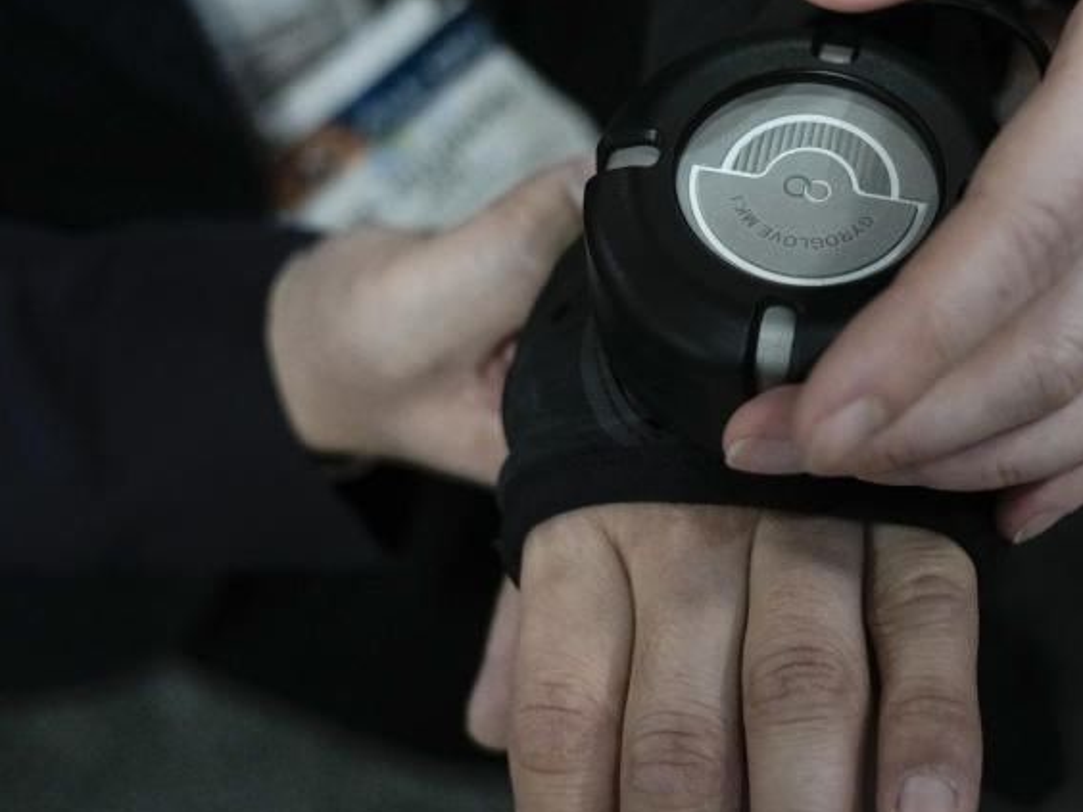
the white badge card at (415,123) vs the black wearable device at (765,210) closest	black wearable device
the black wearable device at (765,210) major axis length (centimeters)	8.2
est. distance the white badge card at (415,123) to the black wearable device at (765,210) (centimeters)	26.4
